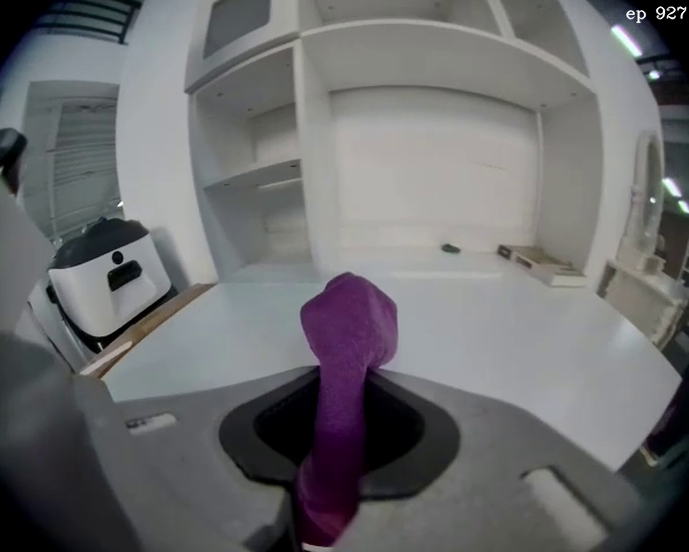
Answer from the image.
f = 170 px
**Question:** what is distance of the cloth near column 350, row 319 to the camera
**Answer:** It's 10.2 centimeters away.

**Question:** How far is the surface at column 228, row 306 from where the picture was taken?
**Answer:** Roughly 30.2 centimeters.

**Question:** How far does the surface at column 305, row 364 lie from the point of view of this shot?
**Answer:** Close to 18.3 centimeters.

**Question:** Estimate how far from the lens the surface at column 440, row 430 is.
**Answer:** Maybe 4.1 centimeters.

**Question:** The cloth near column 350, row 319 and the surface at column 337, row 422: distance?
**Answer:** The distance is about 5.8 centimeters.

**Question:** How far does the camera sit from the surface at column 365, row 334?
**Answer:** Roughly 10.0 centimeters from the viewpoint.

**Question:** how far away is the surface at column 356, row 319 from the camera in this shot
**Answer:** It's 10.2 centimeters away.

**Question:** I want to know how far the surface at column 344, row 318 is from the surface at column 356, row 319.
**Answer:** approx 0.7 centimeters

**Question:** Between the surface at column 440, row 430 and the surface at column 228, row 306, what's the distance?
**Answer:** That's roughly 36.5 centimeters.

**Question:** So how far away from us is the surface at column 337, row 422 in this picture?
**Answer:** Roughly 7.7 centimeters from the viewpoint.

